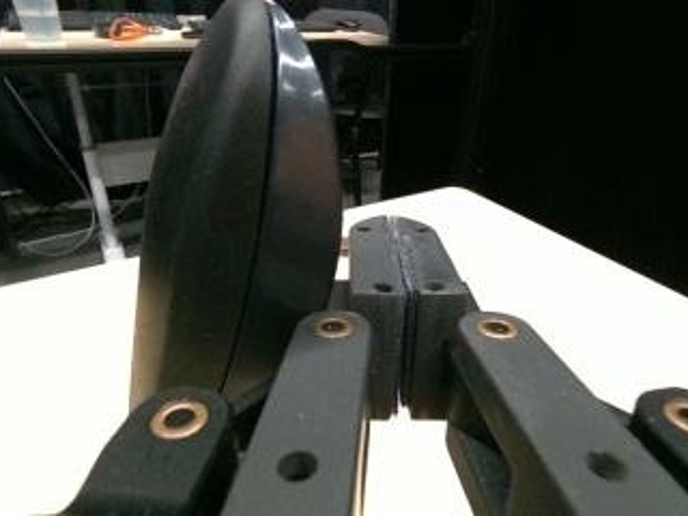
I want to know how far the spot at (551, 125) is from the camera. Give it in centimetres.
About 121.7 centimetres.
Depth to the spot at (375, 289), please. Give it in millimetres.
The camera is 88 millimetres from the spot at (375, 289).
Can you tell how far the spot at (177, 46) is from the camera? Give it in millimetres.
Approximately 1081 millimetres.
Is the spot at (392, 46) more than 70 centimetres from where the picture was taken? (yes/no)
yes
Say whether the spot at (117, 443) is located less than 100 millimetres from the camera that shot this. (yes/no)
yes
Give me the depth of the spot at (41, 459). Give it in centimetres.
I'd say 29.0 centimetres.
